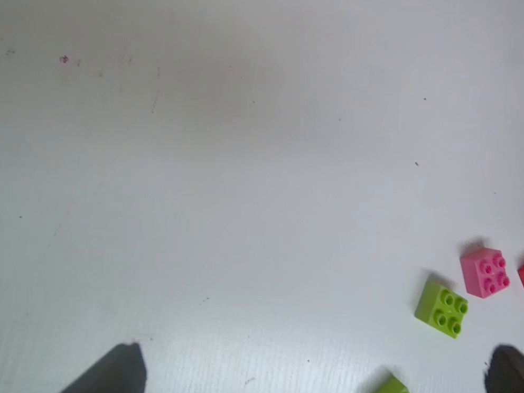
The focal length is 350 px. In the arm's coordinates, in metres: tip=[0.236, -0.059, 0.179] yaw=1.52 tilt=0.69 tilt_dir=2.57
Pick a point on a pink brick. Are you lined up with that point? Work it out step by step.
Pink brick: at (484, 266)
Where the gripper would land if lowered vertically: (223, 268)
Offset right in the picture ≈ 0.215 m
Offset up in the picture ≈ -0.008 m
Picture right, in the arm's axes = (cos(yaw), sin(yaw)) = (cos(1.52), sin(1.52)) = (0.051, 0.999)
Picture up, in the arm's axes = (-sin(yaw), cos(yaw)) = (-0.999, 0.051)
Move = offset right * picture right + offset up * picture up = 0.215 * (0.051, 0.999) + (-0.008) * (-0.999, 0.051) = (0.019, 0.214) m
Target = tip + move = (0.236, -0.059) + (0.019, 0.214) = (0.255, 0.155) m
Length of the move = sqrt(0.019^2 + 0.214^2) = 0.215 m
Lined up (within 0.02 m)? 0.215 >= 0.02, so no
